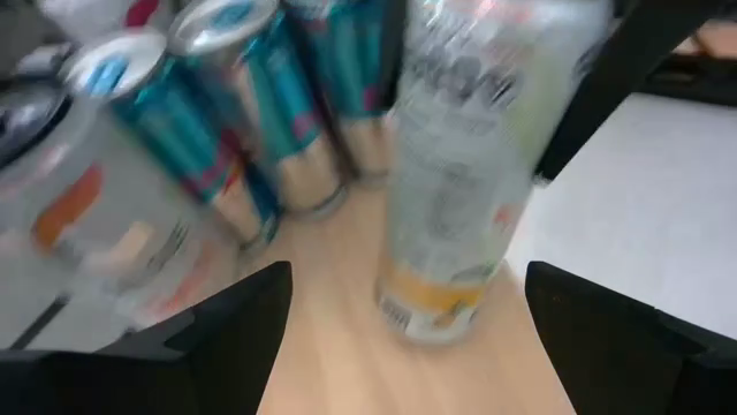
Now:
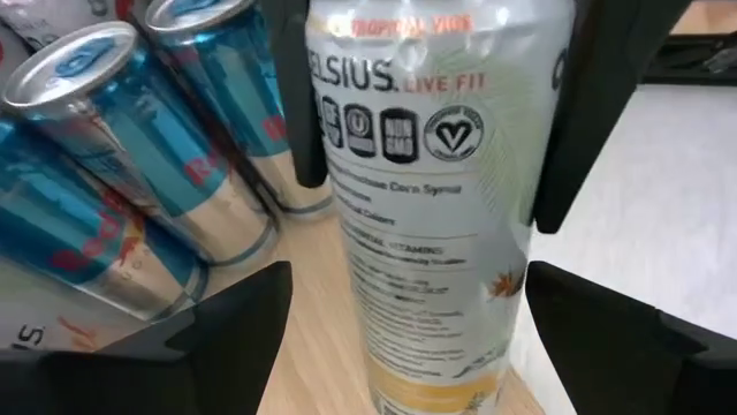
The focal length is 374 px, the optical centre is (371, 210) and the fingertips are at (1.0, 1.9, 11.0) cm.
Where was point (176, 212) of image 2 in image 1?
[274, 158]
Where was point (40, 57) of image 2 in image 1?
[194, 8]
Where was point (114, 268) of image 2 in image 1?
[218, 197]
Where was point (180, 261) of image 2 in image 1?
[264, 202]
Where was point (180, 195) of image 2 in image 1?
[280, 144]
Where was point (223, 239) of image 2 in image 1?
[303, 190]
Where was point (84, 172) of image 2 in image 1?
[213, 111]
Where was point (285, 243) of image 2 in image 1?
[349, 205]
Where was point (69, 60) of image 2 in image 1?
[217, 15]
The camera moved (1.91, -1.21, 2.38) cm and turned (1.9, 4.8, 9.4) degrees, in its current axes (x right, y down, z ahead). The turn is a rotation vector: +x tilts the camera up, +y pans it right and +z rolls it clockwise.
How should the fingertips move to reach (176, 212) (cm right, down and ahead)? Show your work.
Same point in image 1: (274, 158)
Lens distortion: small
Without the rotation = (274, 158) rotated by (-1.9, -4.8, -9.4) degrees = (234, 189)
Shift in x = 234 - 176 = 58 px
Pixels from centre = 234 - 371 = -137 px
Depth = (focal length * move right - pixels from centre * move ahead) / shift = (374 * 1.91 - (-137) * 2.38) / 58 = (714.34 - (-326.06)) / 58 = 1040.4 / 58 = 17.9 cm
Right of the camera = (x - centre x) * depth / focal length = (176 - 371) * 17.9 / 374 = -9.3 cm
Down from the camera = (y - centre y) * depth / focal length = (212 - 210) * 17.9 / 374 = 0.1 cm
From the fingertips = (right, down, depth) - fingertips = (-9.3, 0.1, 17.9) - (1.0, 1.9, 11.0) = (-10.3, -1.8, 6.9) cm
Is that point where the fingertips would close? no
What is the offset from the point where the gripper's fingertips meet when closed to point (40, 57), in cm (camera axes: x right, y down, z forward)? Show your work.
Same point in image 1: (194, 8)
Lens distortion: small
Without the rotation = (194, 8) rotated by (-1.9, -4.8, -9.4) degrees = (126, 49)
Shift in x = 126 - 40 = 86 px
Pixels from centre = 126 - 371 = -245 px
Depth = (focal length * move right - pixels from centre * move ahead) / shift = (374 * 1.91 - (-245) * 2.38) / 86 = (714.34 - (-583.1)) / 86 = 1297.44 / 86 = 15.1 cm
Right of the camera: about -13.5 cm
Down from the camera: about -6.3 cm
From the fingertips = (right, down, depth) - fingertips = (-13.5, -6.3, 15.1) - (1.0, 1.9, 11.0) = (-14.5, -8.2, 4.1) cm
Is that point where the fingertips would close? no
